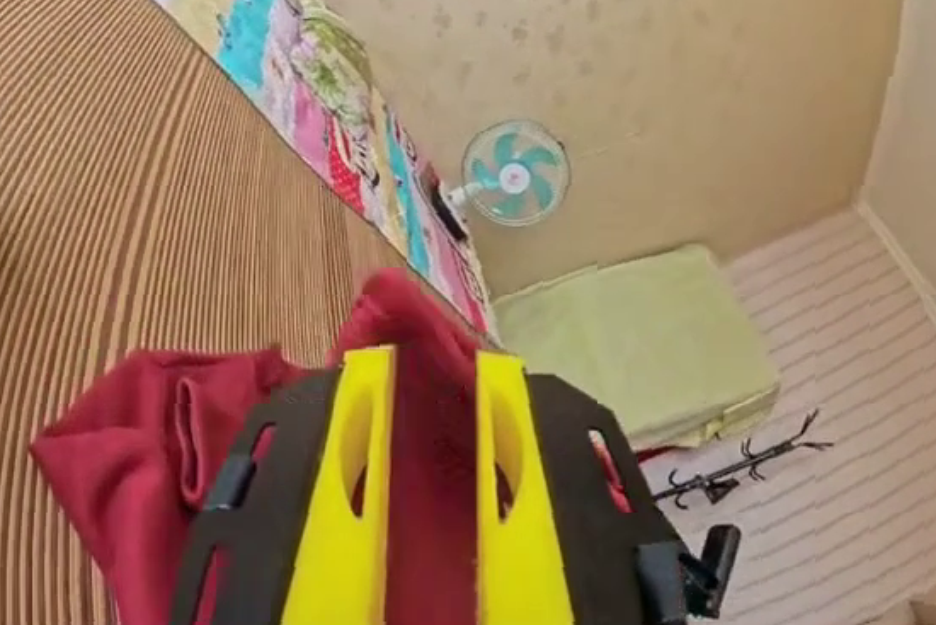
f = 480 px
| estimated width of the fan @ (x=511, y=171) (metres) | 0.451 |
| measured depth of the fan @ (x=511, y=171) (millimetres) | 1867 |
